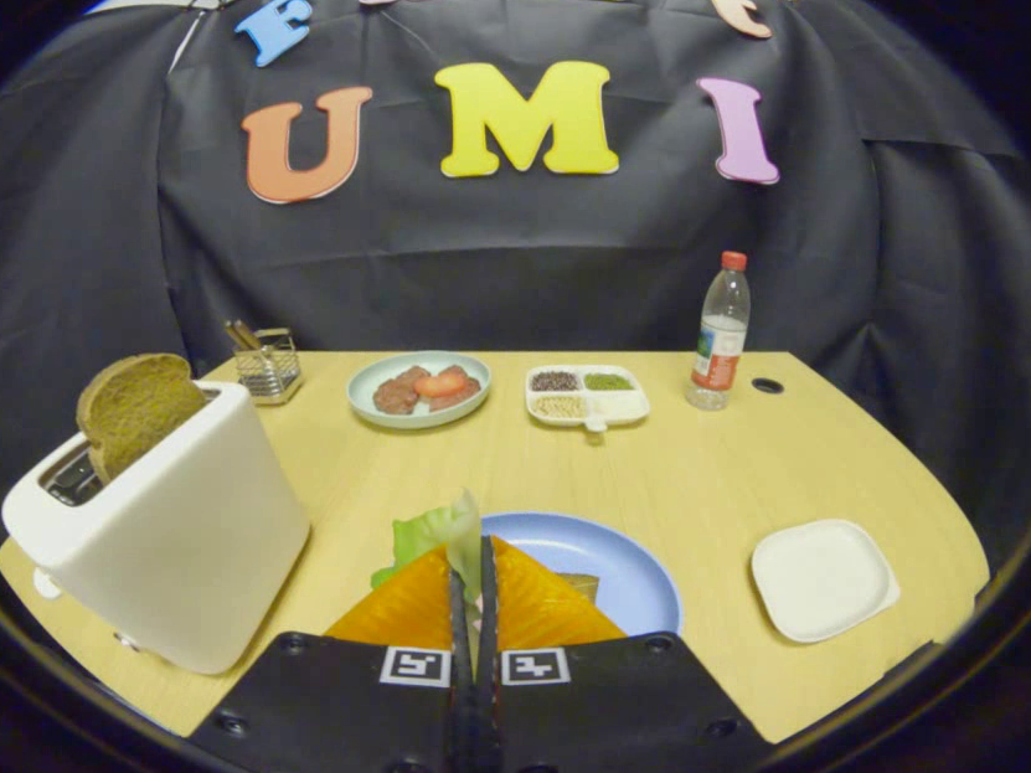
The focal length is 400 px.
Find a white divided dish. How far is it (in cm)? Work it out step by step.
Pixel: (630, 405)
Endpoints: (525, 398), (647, 398)
Span in the image = 647 − 525 = 122 px
True span ≈ 16.3 cm
Depth = focal length × true span / span in the image = 400 × 16.3 / 122 = 53.4 cm
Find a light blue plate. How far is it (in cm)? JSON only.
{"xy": [609, 557], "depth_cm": 26.0}
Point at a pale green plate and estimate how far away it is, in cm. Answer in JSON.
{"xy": [380, 374], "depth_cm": 59.4}
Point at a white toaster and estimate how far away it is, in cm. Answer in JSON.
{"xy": [181, 545], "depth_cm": 14.7}
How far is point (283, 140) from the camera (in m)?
0.65
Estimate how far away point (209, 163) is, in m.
0.63
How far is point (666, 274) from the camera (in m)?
0.74
